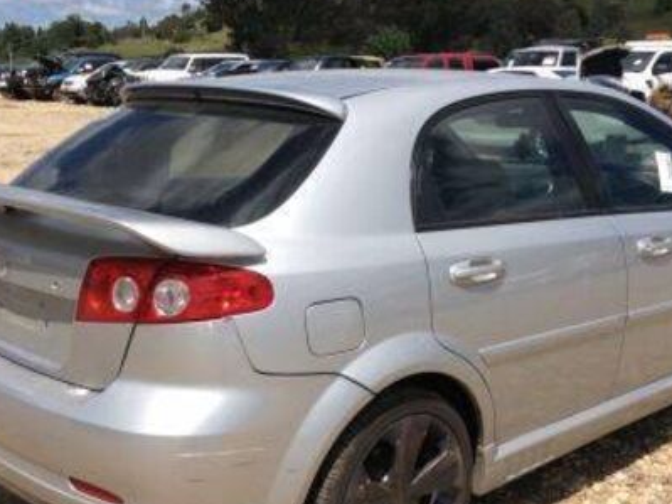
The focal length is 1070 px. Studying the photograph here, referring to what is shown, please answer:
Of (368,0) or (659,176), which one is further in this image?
(368,0)

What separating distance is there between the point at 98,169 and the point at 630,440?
8.86ft

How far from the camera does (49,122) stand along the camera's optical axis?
24.8 metres

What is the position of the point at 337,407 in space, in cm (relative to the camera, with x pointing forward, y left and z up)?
(302, 0, -44)

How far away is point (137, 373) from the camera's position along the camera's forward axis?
2.90 m

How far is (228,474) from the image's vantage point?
2.89 metres

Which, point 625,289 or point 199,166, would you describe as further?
point 625,289

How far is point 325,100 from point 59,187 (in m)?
0.93

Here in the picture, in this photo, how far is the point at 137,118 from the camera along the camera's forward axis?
148 inches

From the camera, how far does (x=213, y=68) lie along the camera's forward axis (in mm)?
33074

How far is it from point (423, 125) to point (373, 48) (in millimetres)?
61215

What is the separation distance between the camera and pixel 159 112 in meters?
3.73

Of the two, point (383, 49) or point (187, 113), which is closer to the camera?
point (187, 113)

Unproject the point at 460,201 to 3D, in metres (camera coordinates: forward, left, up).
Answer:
(3.52, -0.41, 0.17)

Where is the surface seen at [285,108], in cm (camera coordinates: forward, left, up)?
(340, 16, 45)

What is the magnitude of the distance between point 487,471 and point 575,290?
0.71 meters

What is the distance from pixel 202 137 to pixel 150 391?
3.04 ft

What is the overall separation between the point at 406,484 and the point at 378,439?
246 millimetres

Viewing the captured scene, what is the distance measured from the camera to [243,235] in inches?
116

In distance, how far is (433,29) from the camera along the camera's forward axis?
7222 cm

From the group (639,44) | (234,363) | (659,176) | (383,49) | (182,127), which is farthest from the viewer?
(383,49)

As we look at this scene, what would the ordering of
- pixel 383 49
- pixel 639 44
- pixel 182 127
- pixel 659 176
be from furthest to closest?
pixel 383 49 → pixel 639 44 → pixel 659 176 → pixel 182 127

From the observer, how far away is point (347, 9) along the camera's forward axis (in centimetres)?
6494
